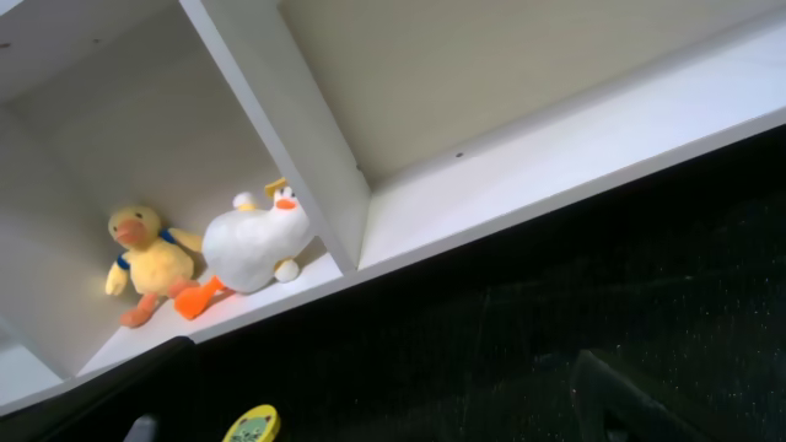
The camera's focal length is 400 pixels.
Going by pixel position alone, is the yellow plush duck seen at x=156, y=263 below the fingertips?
no
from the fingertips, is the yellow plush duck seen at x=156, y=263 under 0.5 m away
yes
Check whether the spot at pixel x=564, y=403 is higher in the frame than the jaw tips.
no
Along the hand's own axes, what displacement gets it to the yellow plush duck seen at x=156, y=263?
left: 0.265 m, down: 0.174 m, forward: 0.292 m
